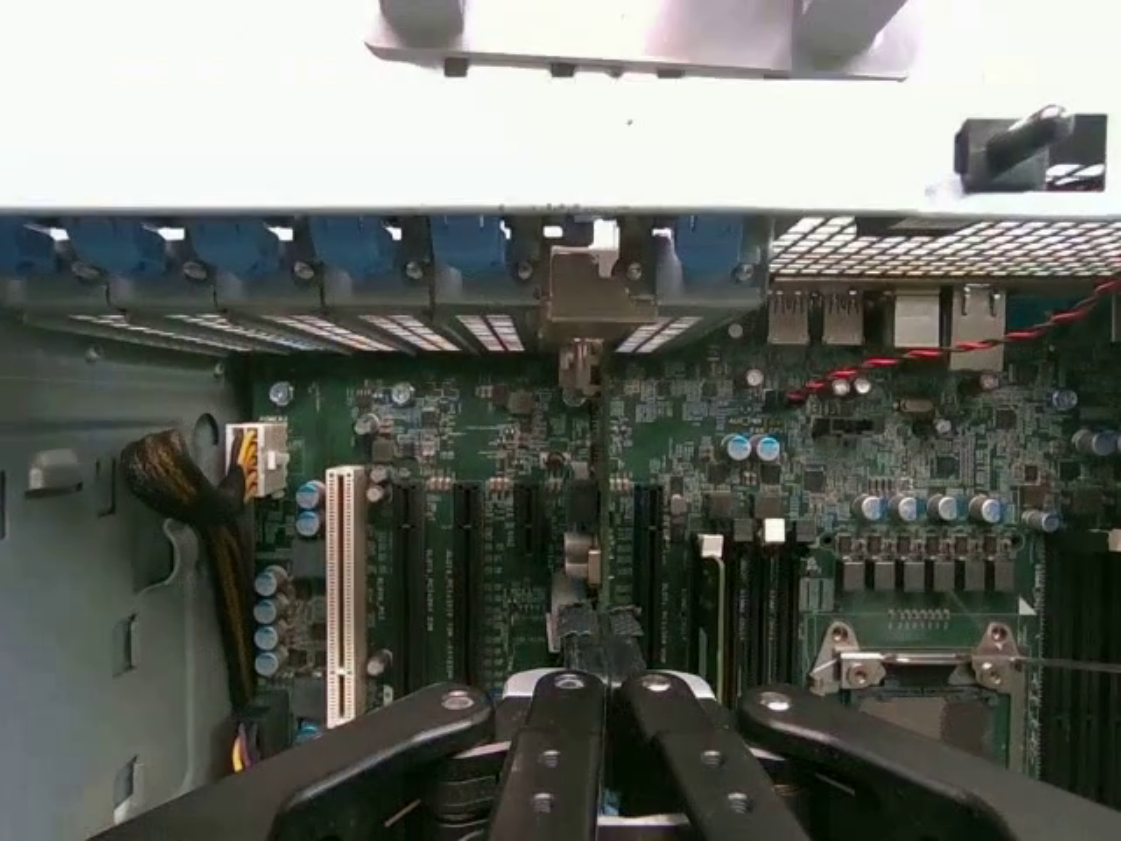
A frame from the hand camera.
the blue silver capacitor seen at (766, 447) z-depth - 0.231 meters
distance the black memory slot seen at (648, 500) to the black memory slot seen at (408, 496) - 0.080 meters
